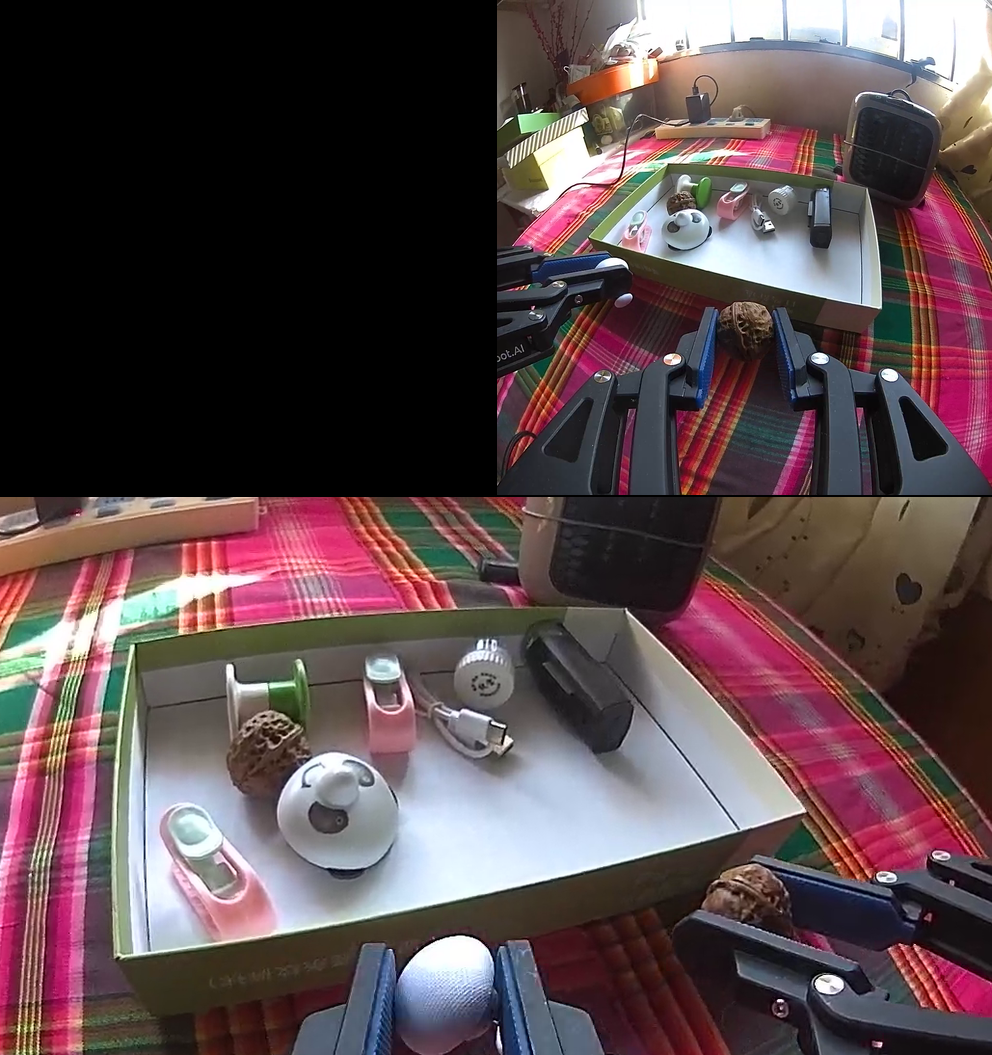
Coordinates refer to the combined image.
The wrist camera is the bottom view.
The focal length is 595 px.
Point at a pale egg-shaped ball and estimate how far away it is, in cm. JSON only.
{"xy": [445, 990], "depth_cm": 10.8}
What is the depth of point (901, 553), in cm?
61.7
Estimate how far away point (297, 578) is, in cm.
33.3
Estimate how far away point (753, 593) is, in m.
0.461
